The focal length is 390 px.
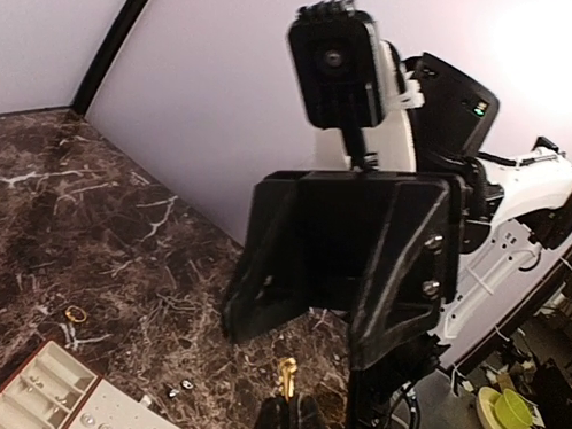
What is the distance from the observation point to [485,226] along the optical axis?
0.282 meters

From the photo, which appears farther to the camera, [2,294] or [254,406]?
[254,406]

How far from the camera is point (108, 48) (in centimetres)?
70.5

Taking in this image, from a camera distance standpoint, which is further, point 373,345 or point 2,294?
point 2,294

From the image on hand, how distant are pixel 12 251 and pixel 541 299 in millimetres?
906

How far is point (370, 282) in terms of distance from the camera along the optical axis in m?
0.122

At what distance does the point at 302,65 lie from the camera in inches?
6.19

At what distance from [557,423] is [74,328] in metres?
3.683

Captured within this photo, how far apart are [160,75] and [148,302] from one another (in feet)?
1.570

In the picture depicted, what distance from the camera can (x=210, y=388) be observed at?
406 millimetres

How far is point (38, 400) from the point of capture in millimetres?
248

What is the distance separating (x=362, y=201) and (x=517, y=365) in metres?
4.015

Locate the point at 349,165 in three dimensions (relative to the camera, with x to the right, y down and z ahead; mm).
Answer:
(32, -24, 195)

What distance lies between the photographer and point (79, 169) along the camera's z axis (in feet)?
1.855

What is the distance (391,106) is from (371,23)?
46 millimetres

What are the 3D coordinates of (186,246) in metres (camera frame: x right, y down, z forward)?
(-0.154, 0.049, 0.600)

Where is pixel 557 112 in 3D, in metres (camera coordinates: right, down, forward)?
(0.506, -0.185, 0.597)

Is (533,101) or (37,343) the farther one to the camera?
(533,101)

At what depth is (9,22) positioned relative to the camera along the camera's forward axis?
43.9 centimetres

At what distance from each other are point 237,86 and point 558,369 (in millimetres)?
3753

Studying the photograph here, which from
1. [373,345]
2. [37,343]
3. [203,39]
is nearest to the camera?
[373,345]

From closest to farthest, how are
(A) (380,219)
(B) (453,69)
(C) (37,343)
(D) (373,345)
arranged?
(D) (373,345) < (A) (380,219) < (B) (453,69) < (C) (37,343)

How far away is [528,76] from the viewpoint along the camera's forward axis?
1.940ft
